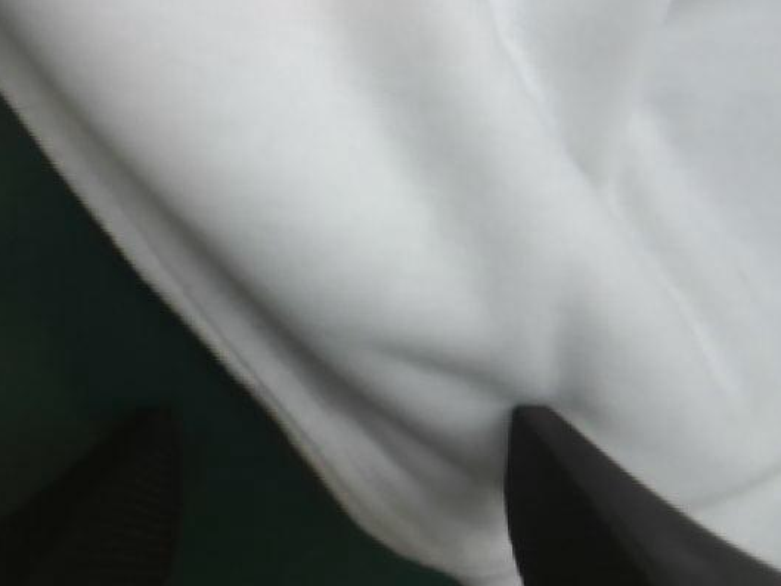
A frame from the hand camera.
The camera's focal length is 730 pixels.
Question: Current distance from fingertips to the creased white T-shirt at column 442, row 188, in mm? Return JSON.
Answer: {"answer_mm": 47}

